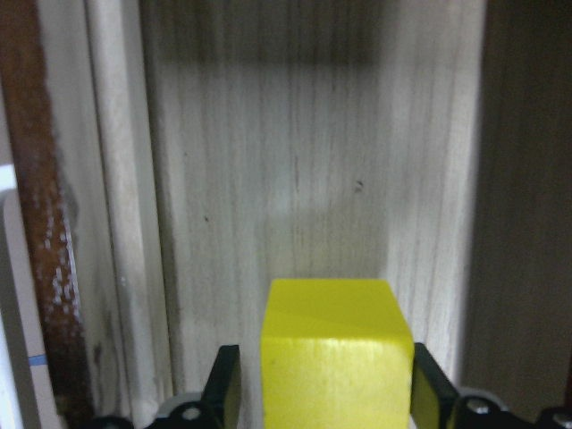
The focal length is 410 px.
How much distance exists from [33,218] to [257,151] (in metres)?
0.091

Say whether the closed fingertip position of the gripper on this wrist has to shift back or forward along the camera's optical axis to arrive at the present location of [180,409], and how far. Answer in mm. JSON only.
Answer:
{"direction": "back", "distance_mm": 52}

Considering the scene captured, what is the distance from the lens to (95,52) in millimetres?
112

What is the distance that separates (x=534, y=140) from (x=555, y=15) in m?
0.053

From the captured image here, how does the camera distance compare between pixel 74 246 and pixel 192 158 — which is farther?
pixel 192 158

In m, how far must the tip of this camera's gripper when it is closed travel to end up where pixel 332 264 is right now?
0.043

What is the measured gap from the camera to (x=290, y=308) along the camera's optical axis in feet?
0.488

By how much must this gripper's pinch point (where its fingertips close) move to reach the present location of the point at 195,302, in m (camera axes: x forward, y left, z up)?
(0.014, 0.052, 0.021)

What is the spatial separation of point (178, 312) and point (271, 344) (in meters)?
0.059

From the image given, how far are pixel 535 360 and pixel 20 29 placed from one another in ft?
0.833

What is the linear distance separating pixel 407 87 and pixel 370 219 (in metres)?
0.057

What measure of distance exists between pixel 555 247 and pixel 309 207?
126 millimetres

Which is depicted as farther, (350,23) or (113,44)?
(350,23)

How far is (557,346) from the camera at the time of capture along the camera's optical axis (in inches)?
8.55

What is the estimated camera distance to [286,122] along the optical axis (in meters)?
0.165

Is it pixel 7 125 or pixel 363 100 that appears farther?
pixel 363 100

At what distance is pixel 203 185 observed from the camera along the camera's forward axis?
0.164m

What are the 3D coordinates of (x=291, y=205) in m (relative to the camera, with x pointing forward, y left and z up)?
(0.173, -0.001, 0.005)

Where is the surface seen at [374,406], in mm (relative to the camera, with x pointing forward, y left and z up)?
(137, -28, -63)

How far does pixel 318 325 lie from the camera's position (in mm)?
137

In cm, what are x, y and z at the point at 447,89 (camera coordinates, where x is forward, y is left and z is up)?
(17.4, -6.7, 5.3)

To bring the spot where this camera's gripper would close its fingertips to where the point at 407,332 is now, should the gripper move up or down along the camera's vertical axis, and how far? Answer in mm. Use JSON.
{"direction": "up", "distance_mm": 20}

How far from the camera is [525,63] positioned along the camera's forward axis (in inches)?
7.01

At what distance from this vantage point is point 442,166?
182 mm

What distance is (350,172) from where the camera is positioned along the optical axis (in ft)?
0.574

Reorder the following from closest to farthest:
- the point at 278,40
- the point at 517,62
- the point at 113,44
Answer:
the point at 113,44
the point at 278,40
the point at 517,62

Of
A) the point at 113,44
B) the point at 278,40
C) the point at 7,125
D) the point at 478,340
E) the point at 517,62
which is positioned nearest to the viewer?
the point at 7,125
